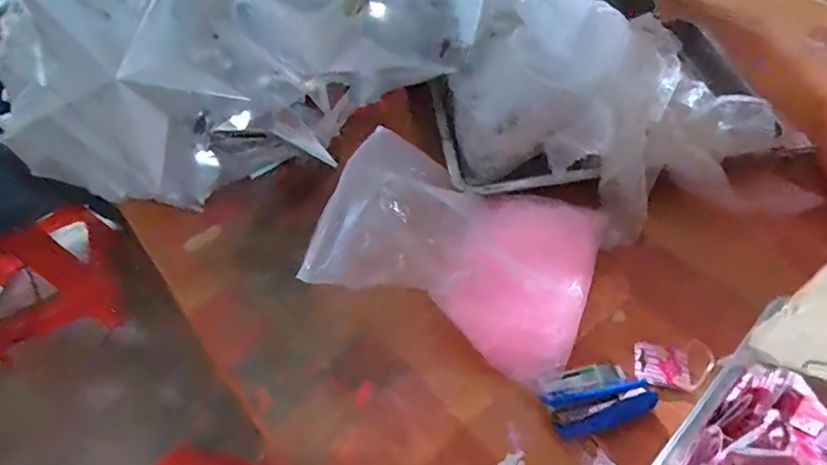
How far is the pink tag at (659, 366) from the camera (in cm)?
57.9
